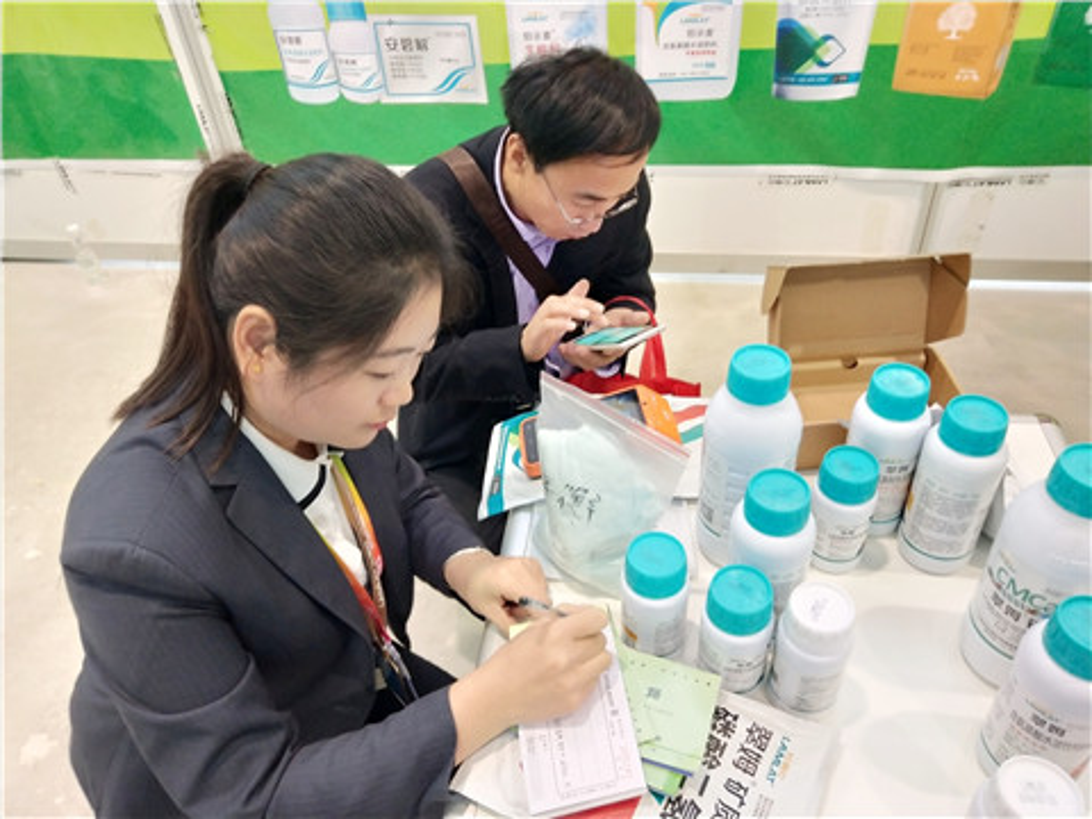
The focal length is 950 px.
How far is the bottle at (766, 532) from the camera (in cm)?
87.6
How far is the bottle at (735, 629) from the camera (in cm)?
84.7
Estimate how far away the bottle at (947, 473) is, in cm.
92.3
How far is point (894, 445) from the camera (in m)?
0.93
